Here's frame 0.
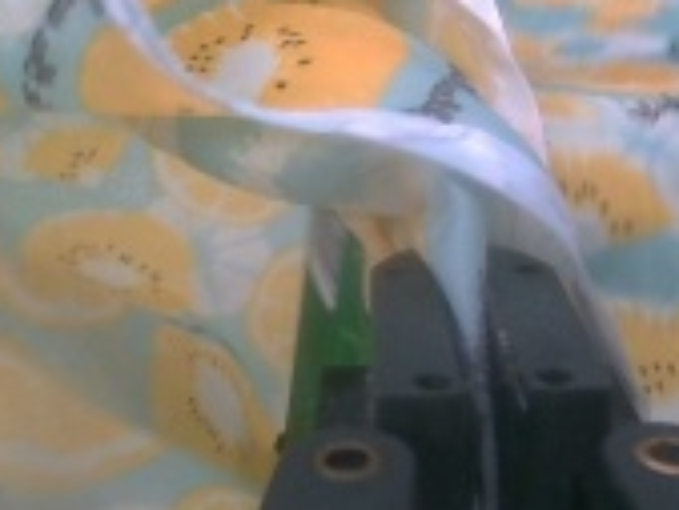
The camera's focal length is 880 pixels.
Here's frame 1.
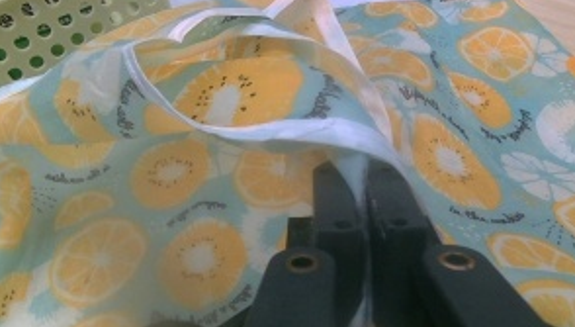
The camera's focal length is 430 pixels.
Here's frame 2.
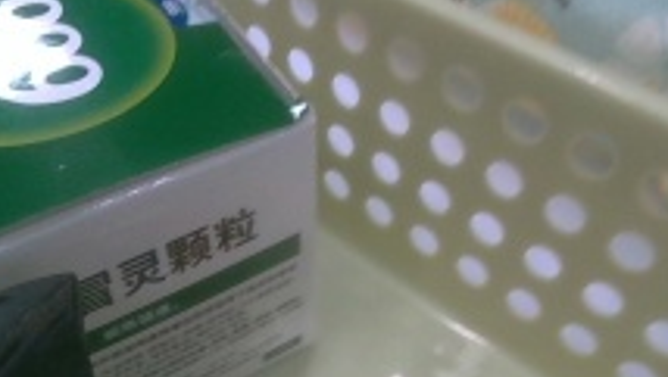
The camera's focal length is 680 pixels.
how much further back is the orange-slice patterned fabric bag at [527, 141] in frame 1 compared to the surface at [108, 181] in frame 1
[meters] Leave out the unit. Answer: 0.037
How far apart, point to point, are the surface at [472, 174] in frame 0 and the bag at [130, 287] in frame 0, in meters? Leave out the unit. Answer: 0.068
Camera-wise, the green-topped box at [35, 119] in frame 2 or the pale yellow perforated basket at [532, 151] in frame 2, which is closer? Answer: green-topped box
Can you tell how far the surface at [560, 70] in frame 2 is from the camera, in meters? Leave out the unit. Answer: 0.128
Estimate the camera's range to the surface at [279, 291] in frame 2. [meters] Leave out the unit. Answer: 0.150
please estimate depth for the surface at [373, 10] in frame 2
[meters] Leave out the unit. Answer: 0.150
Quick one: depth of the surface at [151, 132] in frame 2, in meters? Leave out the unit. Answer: 0.116
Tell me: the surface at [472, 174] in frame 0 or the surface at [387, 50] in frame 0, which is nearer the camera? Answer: surface at [472, 174] in frame 0
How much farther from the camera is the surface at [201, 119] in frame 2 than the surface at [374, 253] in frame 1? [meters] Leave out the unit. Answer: 0.035
